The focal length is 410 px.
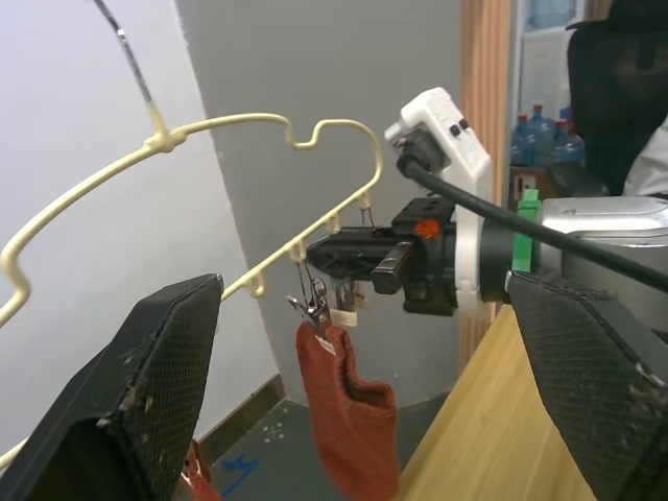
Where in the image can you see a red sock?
(350, 419)

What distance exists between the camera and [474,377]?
0.454m

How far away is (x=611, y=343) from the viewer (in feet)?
0.216

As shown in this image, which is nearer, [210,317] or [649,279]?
[210,317]

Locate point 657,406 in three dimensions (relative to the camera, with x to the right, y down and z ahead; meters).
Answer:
(0.046, 0.022, 0.057)

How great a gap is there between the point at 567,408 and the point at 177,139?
177mm

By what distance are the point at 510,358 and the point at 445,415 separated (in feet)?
0.380

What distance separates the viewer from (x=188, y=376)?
3.07 inches

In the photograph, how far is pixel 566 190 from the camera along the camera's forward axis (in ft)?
2.786

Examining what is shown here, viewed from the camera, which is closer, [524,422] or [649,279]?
[649,279]

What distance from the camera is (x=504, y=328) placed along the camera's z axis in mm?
518

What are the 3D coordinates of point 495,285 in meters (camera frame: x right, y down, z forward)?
(0.084, 0.018, 0.207)

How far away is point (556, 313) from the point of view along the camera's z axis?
0.081 metres

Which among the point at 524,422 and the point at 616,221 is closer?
the point at 616,221

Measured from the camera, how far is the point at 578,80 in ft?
3.351

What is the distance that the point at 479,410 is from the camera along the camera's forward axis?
41.3 cm

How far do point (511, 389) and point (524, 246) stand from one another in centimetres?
30.1

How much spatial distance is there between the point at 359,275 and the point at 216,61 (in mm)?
790
